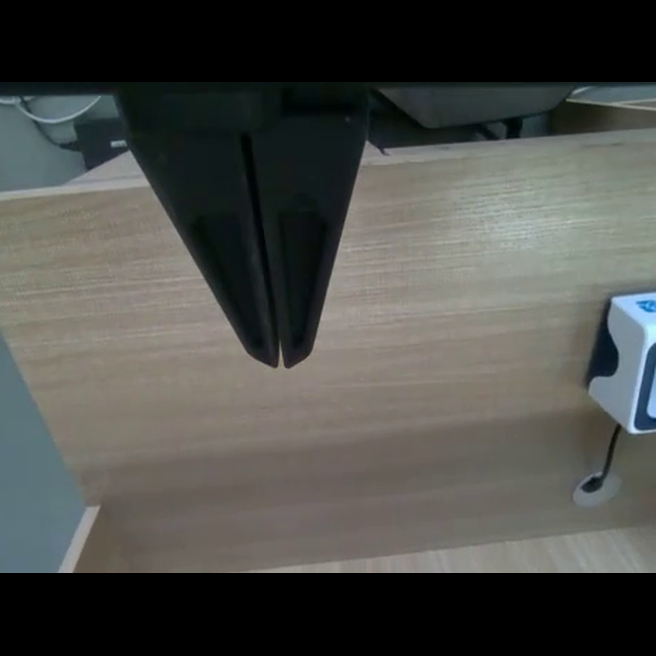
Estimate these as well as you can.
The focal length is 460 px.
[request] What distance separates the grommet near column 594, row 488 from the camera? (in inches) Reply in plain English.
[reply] I'd estimate 20.4 inches.
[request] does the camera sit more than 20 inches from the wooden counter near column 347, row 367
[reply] no
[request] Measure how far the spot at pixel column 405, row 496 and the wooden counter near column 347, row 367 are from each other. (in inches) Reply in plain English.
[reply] Best guess: 7.3 inches.
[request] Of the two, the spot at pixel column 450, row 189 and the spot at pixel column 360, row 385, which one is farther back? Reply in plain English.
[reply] The more distant is the spot at pixel column 360, row 385.
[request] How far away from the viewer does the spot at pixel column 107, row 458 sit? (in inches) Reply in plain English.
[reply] That's 18.2 inches.
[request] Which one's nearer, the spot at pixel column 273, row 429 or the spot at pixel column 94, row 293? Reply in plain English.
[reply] The spot at pixel column 94, row 293 is nearer the lens.
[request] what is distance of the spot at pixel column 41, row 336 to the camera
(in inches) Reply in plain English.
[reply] Roughly 15.7 inches from the viewpoint.
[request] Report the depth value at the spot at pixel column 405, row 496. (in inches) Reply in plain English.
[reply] It's roughly 19.9 inches from the lens.
